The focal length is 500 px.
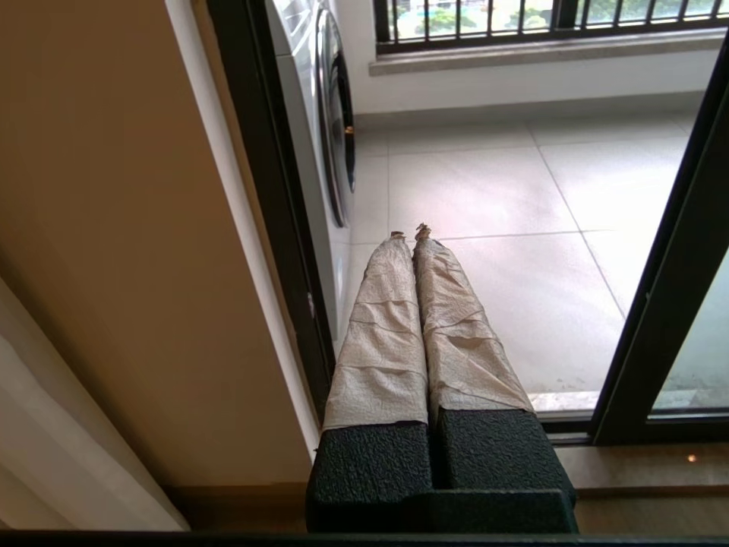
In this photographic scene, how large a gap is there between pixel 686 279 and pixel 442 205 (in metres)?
1.134

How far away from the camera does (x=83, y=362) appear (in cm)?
68.0

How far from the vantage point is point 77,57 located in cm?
39.7

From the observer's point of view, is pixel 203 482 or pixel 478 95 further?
pixel 478 95

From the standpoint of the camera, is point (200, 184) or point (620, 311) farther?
point (620, 311)

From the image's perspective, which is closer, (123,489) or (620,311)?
(123,489)

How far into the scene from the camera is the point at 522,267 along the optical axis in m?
1.499

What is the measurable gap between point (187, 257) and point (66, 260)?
13.6 cm

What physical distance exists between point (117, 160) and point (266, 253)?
22.6cm

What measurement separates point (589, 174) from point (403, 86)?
85.2 cm

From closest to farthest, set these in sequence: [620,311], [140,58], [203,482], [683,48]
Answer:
[140,58] → [203,482] → [620,311] → [683,48]

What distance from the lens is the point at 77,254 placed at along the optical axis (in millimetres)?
543

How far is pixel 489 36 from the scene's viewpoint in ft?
7.005

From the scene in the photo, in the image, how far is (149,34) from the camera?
38.6 cm

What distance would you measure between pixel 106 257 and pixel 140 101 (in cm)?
20.0

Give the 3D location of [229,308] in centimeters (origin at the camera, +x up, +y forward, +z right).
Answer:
(-4.3, 60.5, -16.3)

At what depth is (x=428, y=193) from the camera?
5.998 feet

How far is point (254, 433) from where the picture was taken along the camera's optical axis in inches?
32.11

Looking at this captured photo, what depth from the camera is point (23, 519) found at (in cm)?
61.4

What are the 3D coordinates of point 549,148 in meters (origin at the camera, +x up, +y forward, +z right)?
(0.487, 1.929, 0.725)

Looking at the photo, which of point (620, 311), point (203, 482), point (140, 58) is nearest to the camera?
point (140, 58)

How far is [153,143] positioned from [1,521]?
518 millimetres

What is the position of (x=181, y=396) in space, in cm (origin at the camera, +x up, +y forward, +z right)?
(-18.5, 73.9, -27.4)
